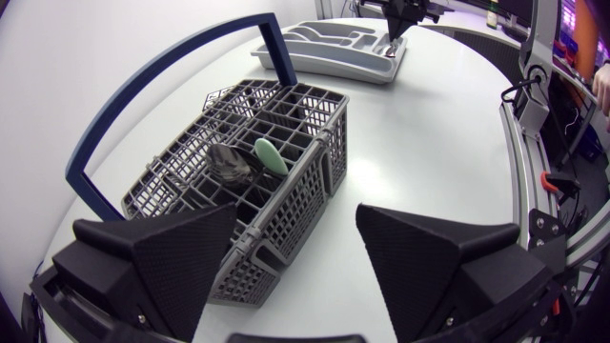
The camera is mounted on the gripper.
Question: Estimate how far from the lens point x=331, y=312 is. I need it in inches.
Answer: 7 inches

Question: Please tell me the depth of point x=407, y=203 as seen from the camera. I need it in inches.
Answer: 9 inches

Question: Less than 4 inches from the camera: is that where point x=286, y=99 is? True or false?
Answer: False

Question: How much depth separates point x=286, y=311 from point x=172, y=16? I need it in inches.
Answer: 13 inches

Question: how far away is point x=339, y=105 from the camera in this shot
I need it in inches.
Answer: 8 inches

